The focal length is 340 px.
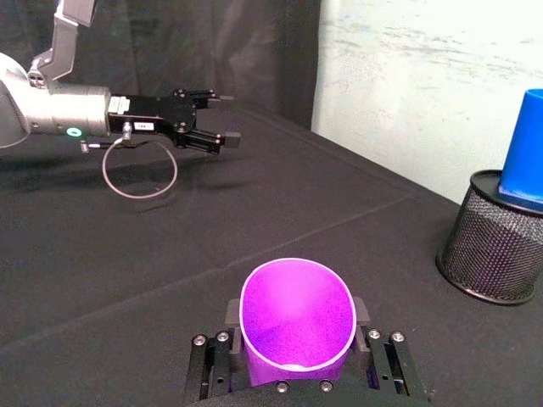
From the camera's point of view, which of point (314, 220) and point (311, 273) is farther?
point (314, 220)

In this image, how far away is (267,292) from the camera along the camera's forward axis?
167mm

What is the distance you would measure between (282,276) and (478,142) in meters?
0.677

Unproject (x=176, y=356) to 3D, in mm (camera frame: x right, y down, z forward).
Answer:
(-70, 113, 246)

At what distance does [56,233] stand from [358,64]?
2.736ft

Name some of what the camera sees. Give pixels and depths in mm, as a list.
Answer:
- purple cup [298,310]: 172 mm

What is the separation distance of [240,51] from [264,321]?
2.678ft

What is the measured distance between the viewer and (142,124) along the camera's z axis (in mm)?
385

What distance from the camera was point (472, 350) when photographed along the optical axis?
261 millimetres

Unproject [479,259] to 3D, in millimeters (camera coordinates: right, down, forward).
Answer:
(188, 50, 298)

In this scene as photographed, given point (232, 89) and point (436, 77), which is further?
point (232, 89)

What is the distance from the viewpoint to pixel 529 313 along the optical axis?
0.297m

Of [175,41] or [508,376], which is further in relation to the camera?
[175,41]

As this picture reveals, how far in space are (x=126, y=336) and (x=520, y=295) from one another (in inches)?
13.54

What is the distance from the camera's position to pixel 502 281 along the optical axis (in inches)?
11.56

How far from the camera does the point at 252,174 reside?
0.516 m

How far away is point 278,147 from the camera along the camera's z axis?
2.038 ft

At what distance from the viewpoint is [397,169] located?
0.871 meters
